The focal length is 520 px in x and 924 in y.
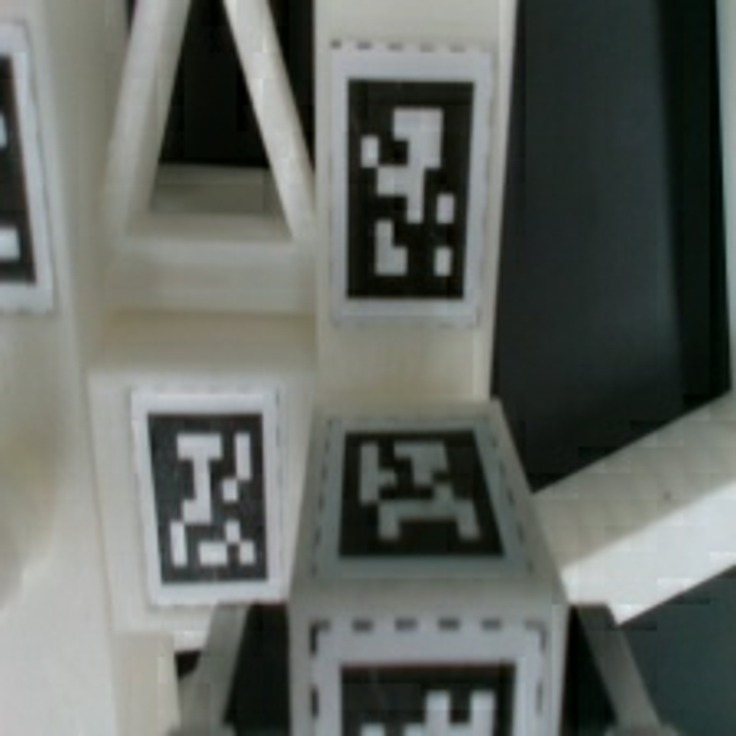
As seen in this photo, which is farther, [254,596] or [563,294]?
[563,294]

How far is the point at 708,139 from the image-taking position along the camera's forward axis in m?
0.179

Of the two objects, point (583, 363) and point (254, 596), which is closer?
point (254, 596)

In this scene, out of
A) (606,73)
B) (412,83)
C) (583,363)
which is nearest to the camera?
(412,83)

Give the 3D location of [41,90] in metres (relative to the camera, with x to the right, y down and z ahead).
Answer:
(-0.057, -0.026, 0.089)

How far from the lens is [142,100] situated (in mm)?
101

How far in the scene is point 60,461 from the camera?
4.01 inches

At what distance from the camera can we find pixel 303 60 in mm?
169

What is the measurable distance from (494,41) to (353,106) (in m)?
0.025

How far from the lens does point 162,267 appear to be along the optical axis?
10.4 cm

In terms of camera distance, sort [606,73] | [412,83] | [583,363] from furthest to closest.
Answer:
[583,363] → [606,73] → [412,83]

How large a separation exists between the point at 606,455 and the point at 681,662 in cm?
7.5

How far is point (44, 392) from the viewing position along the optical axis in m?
0.099

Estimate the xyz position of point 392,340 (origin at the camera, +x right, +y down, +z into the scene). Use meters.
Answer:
(0.004, -0.002, 0.101)

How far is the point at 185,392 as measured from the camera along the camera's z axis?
100 mm

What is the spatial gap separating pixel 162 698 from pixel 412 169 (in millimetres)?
108

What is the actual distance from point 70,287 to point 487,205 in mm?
77

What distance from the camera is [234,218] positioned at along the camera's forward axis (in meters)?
0.109

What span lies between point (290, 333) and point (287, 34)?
0.085m

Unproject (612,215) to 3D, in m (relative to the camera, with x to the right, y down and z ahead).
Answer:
(0.084, -0.029, 0.184)

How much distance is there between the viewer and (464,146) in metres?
0.093

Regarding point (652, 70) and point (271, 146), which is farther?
point (652, 70)

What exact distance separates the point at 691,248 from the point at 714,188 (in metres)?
0.013
